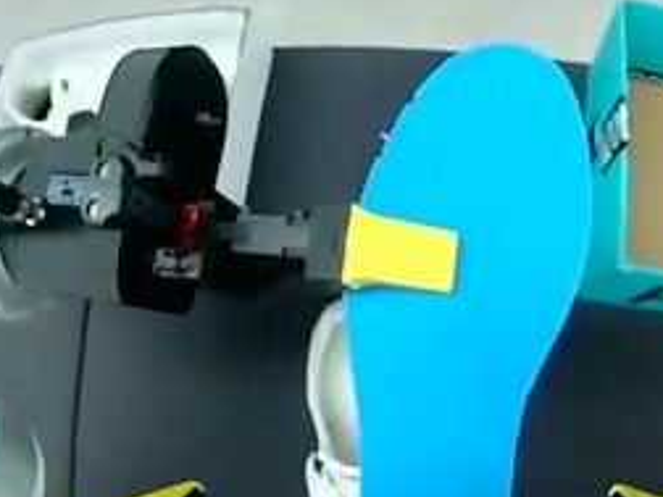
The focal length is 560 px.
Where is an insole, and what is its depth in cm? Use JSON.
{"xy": [485, 159], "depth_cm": 20.5}
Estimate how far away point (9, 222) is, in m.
0.188
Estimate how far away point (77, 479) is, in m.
0.586
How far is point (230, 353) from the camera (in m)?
0.596
